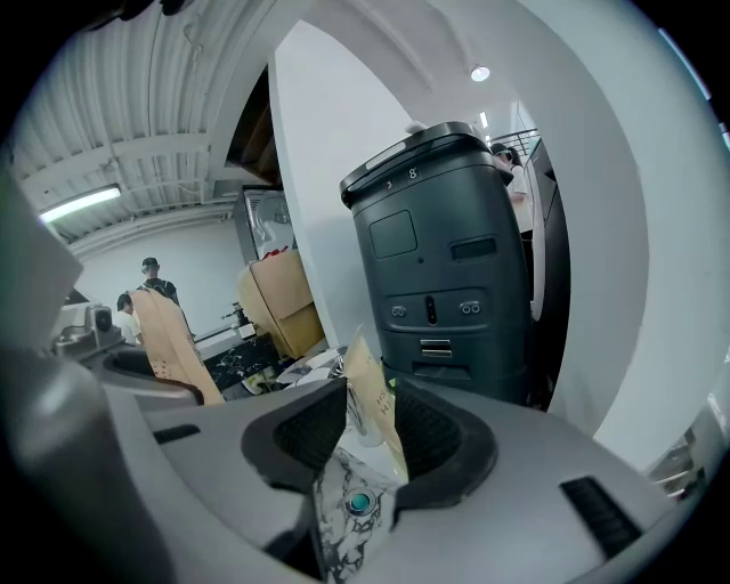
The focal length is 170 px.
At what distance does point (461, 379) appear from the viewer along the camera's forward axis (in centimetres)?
50.2

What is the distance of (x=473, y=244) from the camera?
0.39 metres

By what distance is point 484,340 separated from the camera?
42.9 cm

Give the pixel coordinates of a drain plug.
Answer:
[359, 502]

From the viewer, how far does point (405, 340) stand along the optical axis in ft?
1.94

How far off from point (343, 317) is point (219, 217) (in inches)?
130.81

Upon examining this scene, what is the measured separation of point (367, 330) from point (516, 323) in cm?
64.9

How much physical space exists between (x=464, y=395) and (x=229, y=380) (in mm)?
832

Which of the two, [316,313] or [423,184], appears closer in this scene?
[423,184]

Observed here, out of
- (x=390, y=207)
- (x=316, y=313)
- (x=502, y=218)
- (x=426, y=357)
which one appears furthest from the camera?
(x=316, y=313)

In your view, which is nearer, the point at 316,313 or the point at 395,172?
the point at 395,172

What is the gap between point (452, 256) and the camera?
0.43 metres

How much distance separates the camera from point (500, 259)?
369 mm

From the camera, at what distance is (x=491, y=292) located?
395mm

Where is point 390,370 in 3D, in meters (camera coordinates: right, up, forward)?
(0.100, -0.333, 0.695)

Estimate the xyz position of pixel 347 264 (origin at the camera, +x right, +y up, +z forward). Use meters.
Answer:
(-0.093, 0.133, 0.797)

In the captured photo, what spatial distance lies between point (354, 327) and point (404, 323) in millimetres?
311

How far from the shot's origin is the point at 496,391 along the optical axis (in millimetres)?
433
